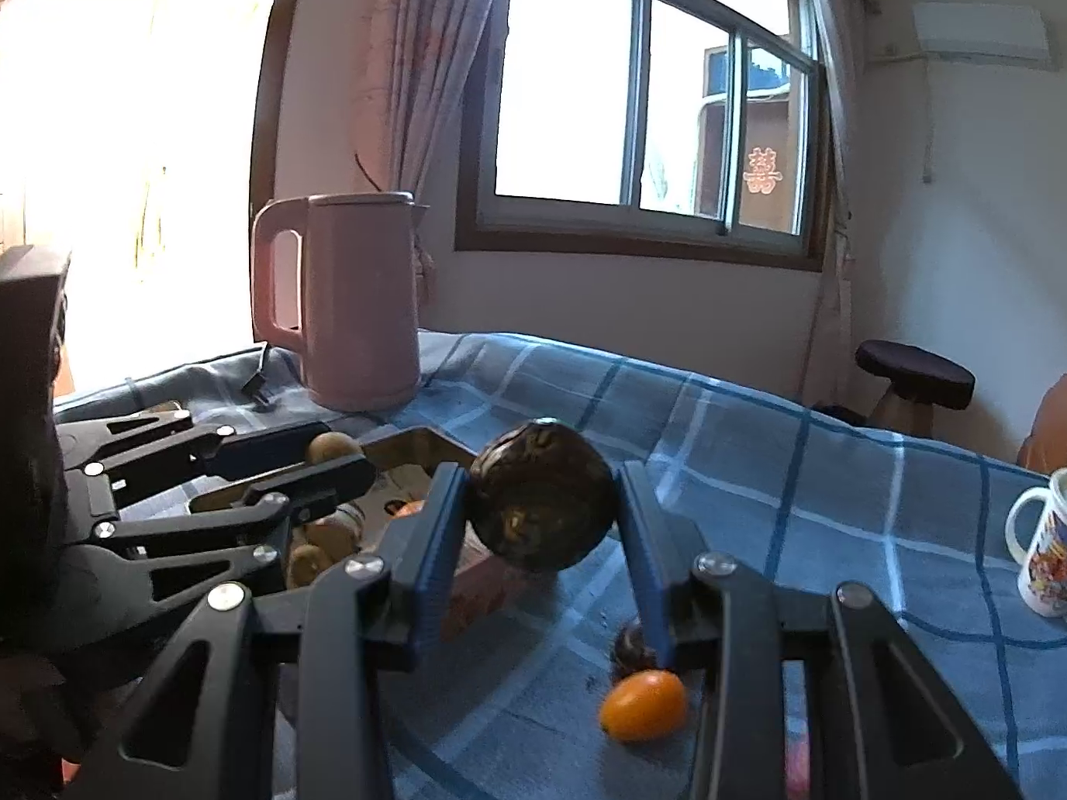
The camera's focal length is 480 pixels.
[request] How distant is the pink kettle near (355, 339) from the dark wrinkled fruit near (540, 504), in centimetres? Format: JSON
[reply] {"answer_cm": 41.1}
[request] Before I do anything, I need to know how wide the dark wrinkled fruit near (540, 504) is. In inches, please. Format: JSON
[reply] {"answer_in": 1.4}
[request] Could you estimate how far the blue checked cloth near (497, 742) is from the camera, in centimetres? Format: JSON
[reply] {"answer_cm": 16.0}
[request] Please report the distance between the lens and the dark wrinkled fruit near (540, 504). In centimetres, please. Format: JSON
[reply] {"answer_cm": 10.7}
